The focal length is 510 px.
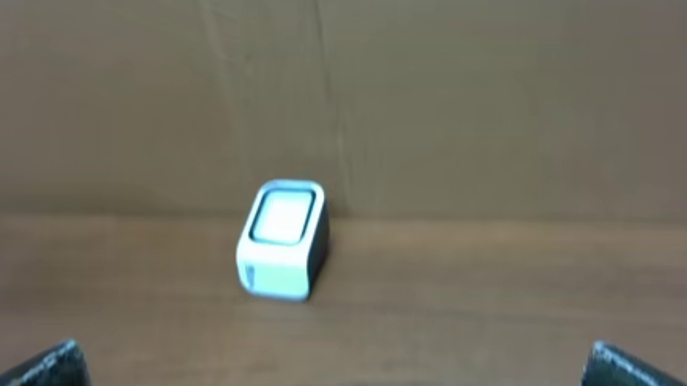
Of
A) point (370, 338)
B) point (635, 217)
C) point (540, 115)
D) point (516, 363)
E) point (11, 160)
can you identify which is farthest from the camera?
point (11, 160)

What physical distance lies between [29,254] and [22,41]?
31.5cm

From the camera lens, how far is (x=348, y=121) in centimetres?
64.6

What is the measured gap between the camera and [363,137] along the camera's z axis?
0.654 meters

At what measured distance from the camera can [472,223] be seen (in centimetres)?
67.2

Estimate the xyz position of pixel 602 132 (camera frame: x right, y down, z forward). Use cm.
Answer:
(29.3, -6.9, 57.9)

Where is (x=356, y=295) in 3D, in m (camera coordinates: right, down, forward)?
(0.014, 0.119, 0.593)

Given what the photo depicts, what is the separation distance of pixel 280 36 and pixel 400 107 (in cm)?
16.7

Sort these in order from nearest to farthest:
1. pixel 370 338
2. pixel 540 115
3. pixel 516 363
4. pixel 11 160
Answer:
pixel 516 363
pixel 370 338
pixel 540 115
pixel 11 160

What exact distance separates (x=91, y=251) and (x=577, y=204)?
0.672m

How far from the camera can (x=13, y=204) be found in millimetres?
891

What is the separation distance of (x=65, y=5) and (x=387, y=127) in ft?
1.471

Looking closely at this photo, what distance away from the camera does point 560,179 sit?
2.043ft

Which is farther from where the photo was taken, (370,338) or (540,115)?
(540,115)

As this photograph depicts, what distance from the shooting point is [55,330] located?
0.613 m

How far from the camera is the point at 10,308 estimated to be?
65.9 centimetres

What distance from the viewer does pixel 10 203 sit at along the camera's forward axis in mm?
890

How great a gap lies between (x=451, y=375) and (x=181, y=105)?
1.584 ft

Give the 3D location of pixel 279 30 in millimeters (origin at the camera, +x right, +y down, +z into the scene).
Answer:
(-77, -194, 601)

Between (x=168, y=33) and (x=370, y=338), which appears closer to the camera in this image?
(x=370, y=338)

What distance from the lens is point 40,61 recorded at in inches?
27.86

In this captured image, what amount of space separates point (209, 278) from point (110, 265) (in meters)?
0.164
